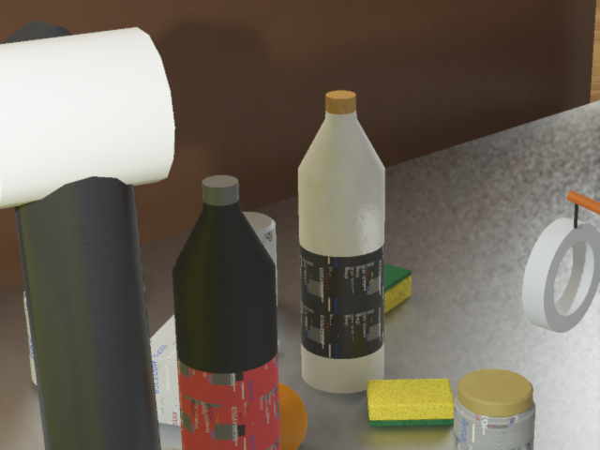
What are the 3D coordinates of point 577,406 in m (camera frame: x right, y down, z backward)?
(0.284, 0.185, -1.418)

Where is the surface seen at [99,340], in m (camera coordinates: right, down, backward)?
(-0.130, 0.075, -0.900)

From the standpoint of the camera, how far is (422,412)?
1381mm

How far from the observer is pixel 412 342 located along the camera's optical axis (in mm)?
1558

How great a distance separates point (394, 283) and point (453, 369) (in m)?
0.168

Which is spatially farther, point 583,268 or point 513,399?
point 583,268

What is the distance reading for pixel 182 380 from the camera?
1.196m

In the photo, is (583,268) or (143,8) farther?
(143,8)

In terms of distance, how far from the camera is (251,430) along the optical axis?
119.5 centimetres

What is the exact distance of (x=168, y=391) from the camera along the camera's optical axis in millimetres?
1384

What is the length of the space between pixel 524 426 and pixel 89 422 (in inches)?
18.87

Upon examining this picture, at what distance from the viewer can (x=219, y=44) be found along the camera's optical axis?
1914 mm

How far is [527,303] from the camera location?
1340mm

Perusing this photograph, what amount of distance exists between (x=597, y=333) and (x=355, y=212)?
14.43 inches

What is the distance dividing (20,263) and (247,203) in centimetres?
37.3

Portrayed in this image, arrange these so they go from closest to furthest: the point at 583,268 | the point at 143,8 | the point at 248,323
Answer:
the point at 248,323 → the point at 583,268 → the point at 143,8

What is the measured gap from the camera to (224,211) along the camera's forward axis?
3.756ft
